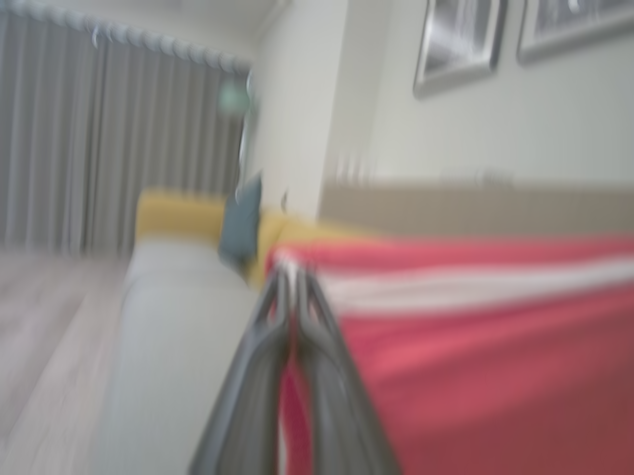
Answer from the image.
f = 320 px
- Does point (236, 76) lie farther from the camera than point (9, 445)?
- Yep.
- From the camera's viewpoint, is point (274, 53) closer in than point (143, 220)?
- Nope.
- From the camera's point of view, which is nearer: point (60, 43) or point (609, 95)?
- Pretty sure it's point (609, 95).
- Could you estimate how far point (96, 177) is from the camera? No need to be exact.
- I'd estimate 2.9 metres.
